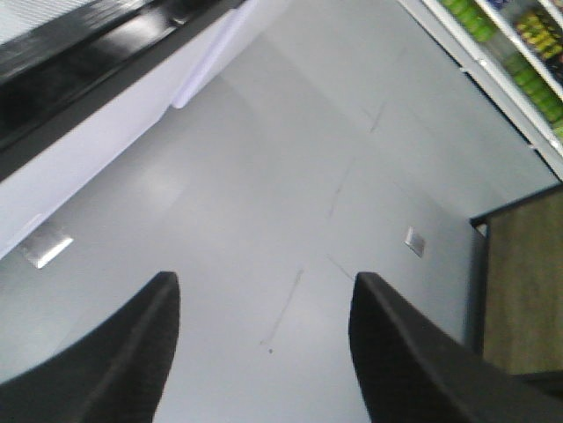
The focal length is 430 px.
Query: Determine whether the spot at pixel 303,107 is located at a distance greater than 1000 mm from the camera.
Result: yes
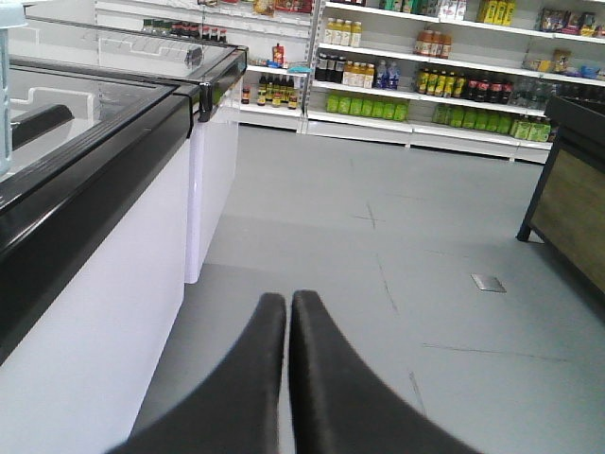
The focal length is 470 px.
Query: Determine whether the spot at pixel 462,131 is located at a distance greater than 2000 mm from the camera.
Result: yes
